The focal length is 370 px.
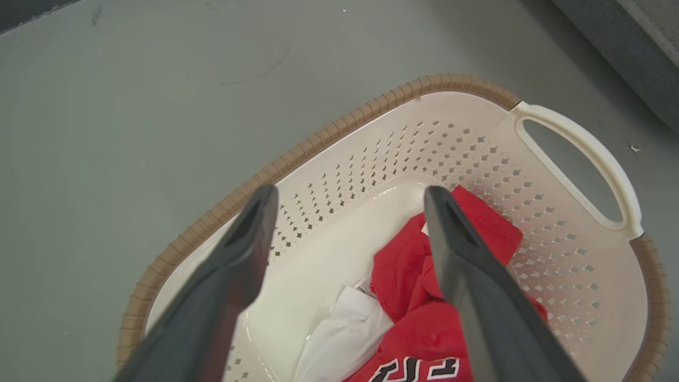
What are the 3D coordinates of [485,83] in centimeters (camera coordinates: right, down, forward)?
(10.1, -7.5, 24.5)

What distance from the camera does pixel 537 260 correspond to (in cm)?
29.8

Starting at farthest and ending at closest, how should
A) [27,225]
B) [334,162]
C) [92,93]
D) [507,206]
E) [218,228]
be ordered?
[92,93] → [27,225] → [507,206] → [334,162] → [218,228]

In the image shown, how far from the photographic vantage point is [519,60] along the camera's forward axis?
0.437 m

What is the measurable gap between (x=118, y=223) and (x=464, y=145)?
329 mm

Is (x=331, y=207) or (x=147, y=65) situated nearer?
(x=331, y=207)

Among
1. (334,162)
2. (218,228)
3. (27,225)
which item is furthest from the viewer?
(27,225)

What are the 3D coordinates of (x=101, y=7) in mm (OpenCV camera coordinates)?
(-275, -213, 411)

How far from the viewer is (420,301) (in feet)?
0.946

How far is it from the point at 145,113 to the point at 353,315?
0.297m

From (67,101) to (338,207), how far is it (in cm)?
30.9

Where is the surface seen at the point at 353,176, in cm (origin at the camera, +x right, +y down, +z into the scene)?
(1.2, -1.3, 30.6)

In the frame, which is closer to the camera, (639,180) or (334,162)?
(334,162)

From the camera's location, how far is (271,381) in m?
0.319

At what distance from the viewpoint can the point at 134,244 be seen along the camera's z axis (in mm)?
348

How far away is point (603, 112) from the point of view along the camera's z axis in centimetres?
42.8

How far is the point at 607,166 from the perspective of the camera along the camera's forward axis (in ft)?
0.710

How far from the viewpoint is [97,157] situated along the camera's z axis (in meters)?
0.368

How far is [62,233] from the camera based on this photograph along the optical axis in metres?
0.346

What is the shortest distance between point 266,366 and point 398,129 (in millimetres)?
235

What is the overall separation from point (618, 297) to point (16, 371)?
0.485 metres

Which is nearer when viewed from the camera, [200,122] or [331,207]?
[331,207]

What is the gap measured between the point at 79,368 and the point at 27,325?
64 mm
